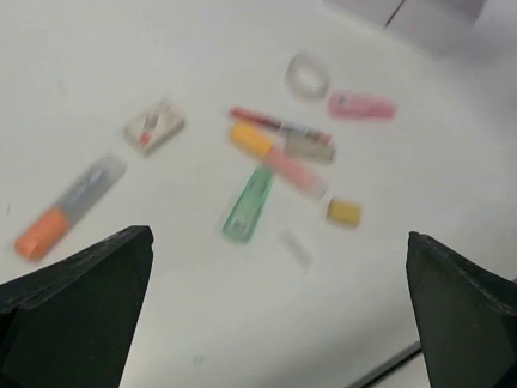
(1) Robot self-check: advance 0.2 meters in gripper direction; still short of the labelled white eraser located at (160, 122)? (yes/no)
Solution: yes
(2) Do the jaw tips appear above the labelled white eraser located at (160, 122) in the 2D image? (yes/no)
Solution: no
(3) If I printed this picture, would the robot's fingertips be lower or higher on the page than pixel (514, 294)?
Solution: higher
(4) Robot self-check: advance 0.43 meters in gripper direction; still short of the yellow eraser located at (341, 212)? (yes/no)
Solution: no
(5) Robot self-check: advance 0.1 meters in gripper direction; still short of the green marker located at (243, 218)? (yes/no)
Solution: yes
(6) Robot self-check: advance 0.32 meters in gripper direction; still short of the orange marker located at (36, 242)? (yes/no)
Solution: no
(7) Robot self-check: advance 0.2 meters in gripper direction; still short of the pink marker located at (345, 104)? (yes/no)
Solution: yes
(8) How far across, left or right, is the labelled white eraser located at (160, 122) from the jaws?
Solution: left 13.0 centimeters
